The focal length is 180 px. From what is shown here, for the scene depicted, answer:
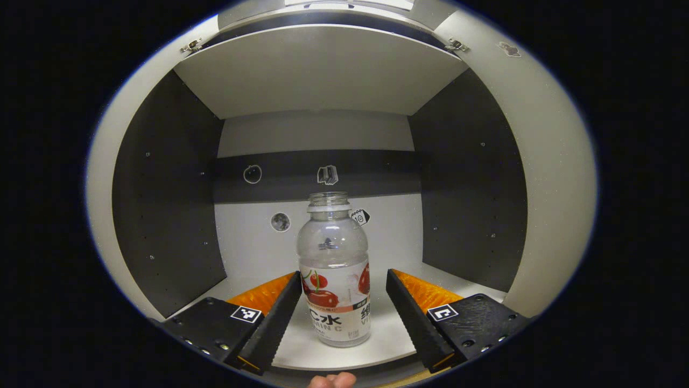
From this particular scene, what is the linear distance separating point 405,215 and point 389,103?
0.923 ft

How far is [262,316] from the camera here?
0.226ft

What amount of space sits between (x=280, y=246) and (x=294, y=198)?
11.1cm

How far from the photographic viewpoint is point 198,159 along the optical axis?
22.6cm

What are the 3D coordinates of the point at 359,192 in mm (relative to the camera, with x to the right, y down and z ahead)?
(32, -9, 338)

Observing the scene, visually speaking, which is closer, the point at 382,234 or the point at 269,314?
the point at 269,314

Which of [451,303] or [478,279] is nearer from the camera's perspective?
[451,303]

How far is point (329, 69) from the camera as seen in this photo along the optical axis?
20.6cm

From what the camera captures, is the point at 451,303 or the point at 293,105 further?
the point at 293,105

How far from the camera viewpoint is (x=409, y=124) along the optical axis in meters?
0.366

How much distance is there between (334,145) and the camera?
33.3 cm

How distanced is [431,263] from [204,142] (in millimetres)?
561

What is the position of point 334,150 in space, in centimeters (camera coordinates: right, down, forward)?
(-1.9, -10.6, 33.2)

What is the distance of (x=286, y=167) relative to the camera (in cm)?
31.5

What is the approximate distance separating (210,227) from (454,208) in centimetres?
46.6

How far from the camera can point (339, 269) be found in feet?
0.364

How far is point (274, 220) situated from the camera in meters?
0.309
